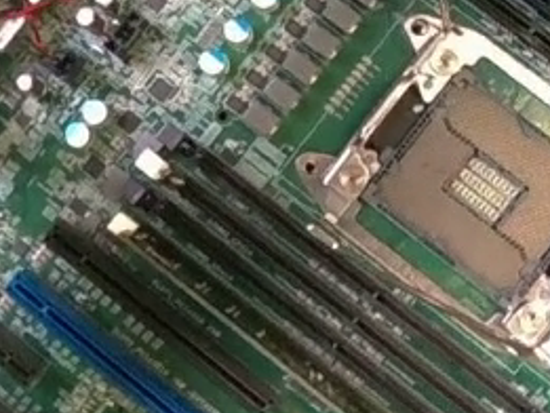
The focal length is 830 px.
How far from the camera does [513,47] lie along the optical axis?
0.870 ft

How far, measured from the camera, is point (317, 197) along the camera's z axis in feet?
0.879

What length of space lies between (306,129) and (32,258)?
0.328 ft

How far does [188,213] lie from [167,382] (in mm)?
56

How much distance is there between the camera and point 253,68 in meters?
0.267

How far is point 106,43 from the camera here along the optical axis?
0.258m

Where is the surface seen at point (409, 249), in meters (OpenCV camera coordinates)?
(0.042, 0.013, 0.268)

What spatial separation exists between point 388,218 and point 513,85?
0.057 meters

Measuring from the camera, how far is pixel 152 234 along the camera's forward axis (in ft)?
0.871

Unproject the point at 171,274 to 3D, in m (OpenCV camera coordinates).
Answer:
(-0.033, 0.022, 0.264)

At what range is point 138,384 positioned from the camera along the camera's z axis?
265 mm

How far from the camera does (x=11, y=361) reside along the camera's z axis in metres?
0.265

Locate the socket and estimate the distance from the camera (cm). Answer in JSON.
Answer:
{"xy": [479, 184], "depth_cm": 26.6}

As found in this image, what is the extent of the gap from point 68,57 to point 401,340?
13.8 cm

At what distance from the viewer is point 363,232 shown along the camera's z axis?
267mm
